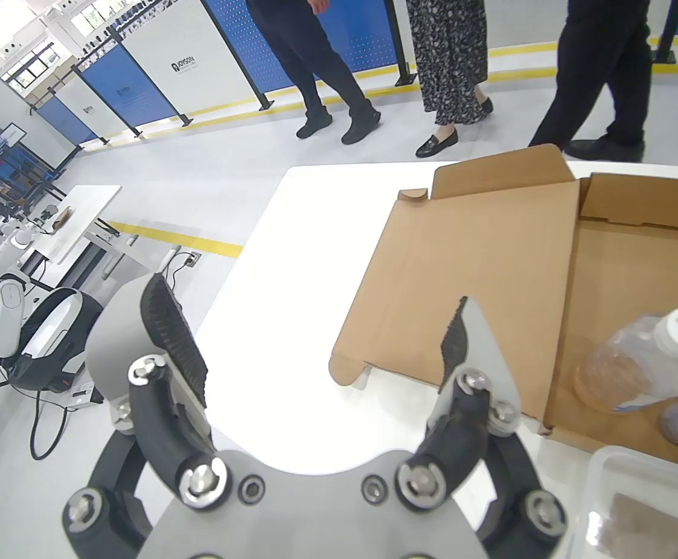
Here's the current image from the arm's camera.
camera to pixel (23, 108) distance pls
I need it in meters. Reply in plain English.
Roughly 3.99m.
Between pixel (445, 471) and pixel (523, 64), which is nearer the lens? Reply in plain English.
Closer: pixel (445, 471)
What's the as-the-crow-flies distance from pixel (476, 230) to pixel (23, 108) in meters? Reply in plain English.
That's roughly 6.93m.
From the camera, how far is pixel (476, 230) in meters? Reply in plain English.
Pixel (476, 230) sits about 0.43m away.
